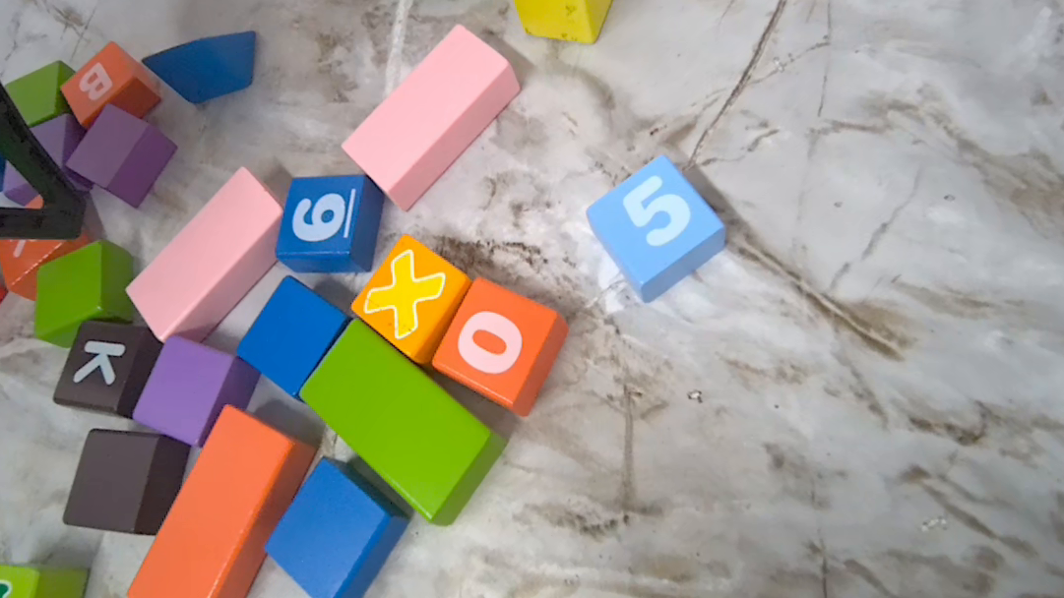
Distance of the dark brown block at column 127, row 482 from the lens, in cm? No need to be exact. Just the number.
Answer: 21
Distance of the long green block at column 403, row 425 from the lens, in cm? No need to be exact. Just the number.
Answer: 19
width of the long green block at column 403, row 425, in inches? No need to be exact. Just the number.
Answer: 1
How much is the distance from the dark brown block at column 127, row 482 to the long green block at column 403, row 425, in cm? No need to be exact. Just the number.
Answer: 10
